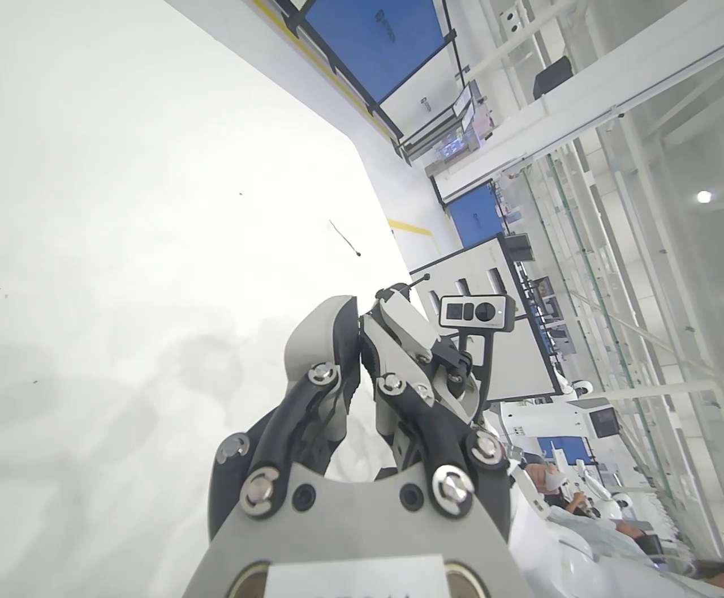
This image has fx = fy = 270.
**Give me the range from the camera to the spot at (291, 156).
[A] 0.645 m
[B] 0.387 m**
B

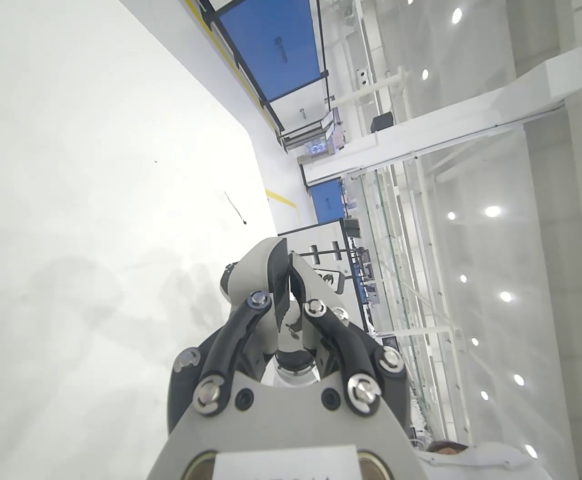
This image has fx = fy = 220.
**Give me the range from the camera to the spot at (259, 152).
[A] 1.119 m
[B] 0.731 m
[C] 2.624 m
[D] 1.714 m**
C

